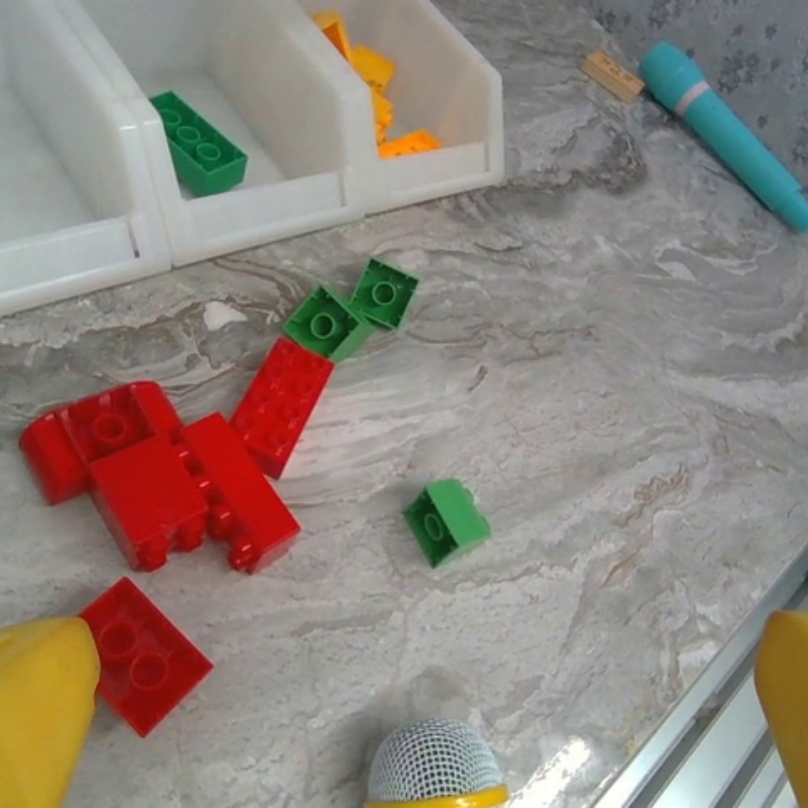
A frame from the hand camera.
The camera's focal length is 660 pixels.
How far forward is the lone green brick, measured from the fingertips along where the gripper points? I need it in cm.
Approximately 17.9 centimetres.
Gripper aimed at the lone green brick, within 4.3 centimetres? (Y/N)
N
